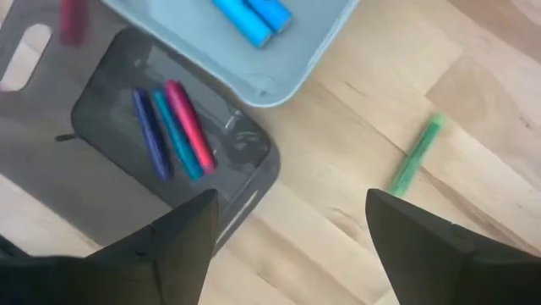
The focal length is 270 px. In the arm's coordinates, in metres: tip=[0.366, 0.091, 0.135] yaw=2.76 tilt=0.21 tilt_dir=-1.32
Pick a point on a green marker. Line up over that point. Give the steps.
Green marker: at (416, 155)
Where the gripper would land: (300, 144)
Gap right in the picture ≈ 0.102 m
Gap up in the picture ≈ -0.008 m
Picture right, in the arm's axes = (cos(yaw), sin(yaw)) = (cos(2.76), sin(2.76)) = (-0.928, 0.372)
Picture up, in the arm's axes = (-sin(yaw), cos(yaw)) = (-0.372, -0.928)
Move = gap right · picture right + gap up · picture up = 0.102 · (-0.928, 0.372) + (-0.008) · (-0.372, -0.928) = (-0.092, 0.045) m
Target = tip + move = (0.366, 0.091) + (-0.092, 0.045) = (0.274, 0.136) m
Distance to move = √((-0.092)² + 0.045²) = 0.102 m
Lined up before the move (within 0.02 m)? 0.102 ≥ 0.02, so no
